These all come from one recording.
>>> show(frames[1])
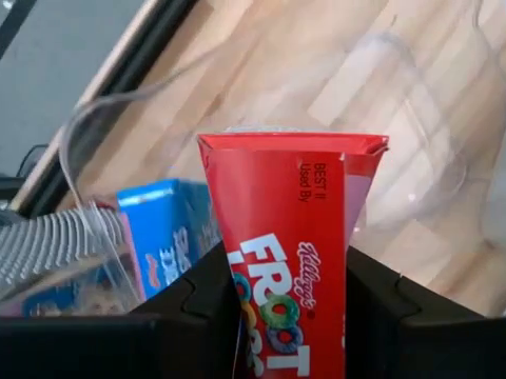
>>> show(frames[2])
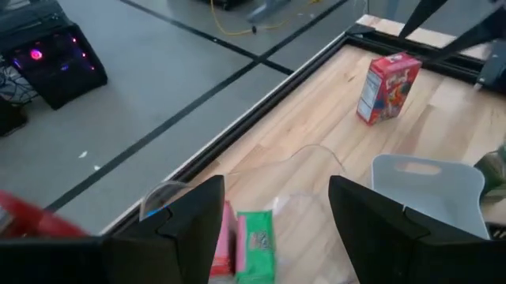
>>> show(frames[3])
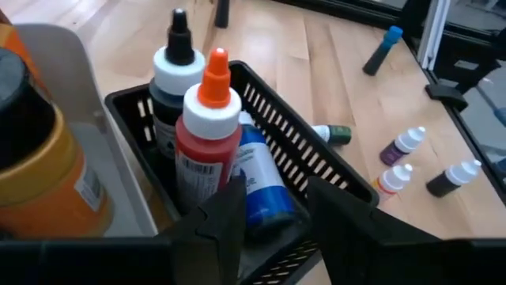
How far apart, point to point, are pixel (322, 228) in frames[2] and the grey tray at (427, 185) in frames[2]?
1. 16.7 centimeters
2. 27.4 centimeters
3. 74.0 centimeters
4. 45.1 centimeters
1
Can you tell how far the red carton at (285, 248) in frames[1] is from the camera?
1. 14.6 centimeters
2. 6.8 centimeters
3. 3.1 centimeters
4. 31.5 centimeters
2
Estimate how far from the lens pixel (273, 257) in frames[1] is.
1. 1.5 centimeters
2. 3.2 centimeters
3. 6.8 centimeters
3
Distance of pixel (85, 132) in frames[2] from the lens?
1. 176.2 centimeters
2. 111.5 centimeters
1
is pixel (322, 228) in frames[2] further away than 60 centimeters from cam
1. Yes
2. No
2
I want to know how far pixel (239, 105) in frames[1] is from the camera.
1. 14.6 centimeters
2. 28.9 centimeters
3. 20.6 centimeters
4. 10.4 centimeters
2
